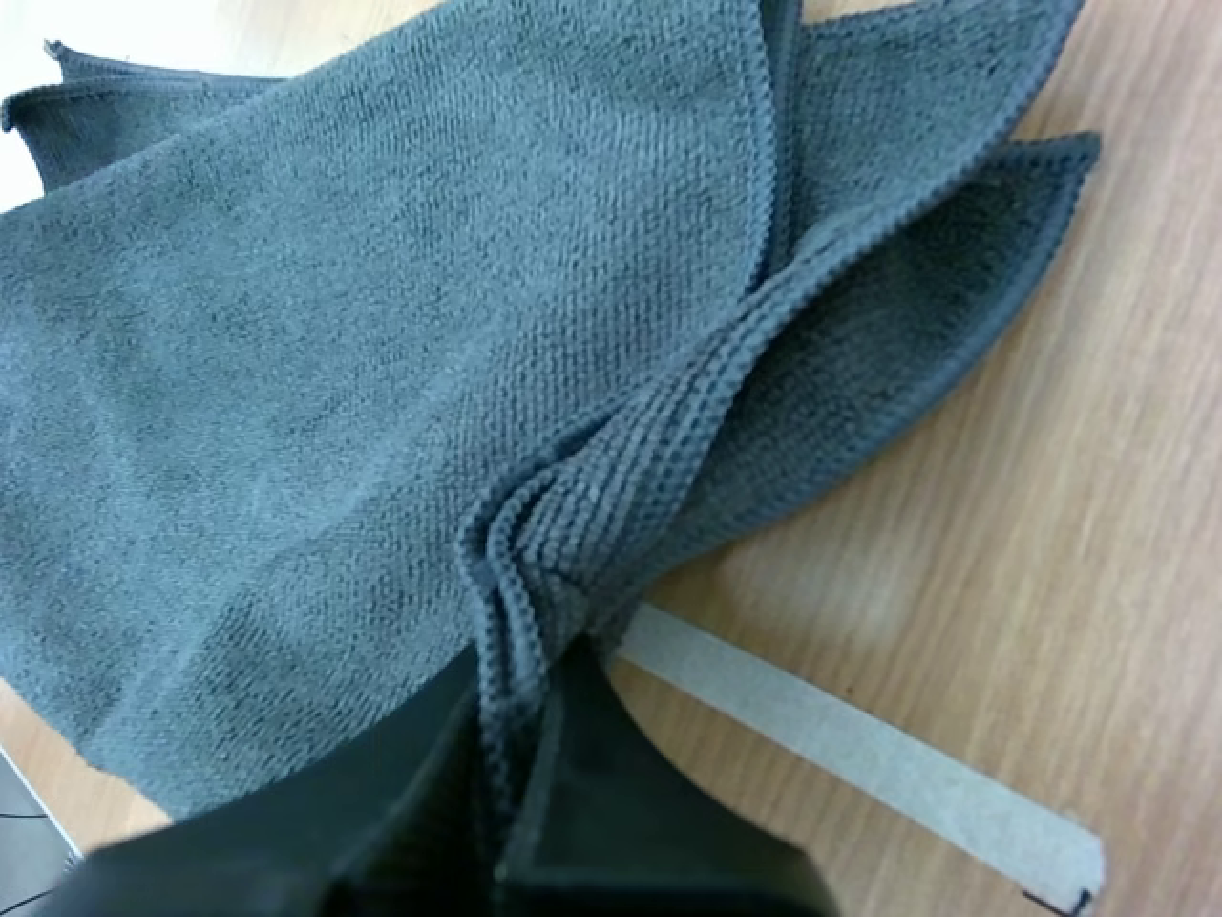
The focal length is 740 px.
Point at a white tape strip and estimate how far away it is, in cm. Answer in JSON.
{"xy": [1033, 845], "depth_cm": 11.0}
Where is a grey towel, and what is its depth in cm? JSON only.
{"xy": [409, 344], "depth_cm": 17.0}
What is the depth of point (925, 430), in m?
0.125
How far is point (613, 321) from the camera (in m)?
0.140
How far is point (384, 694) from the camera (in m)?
0.146
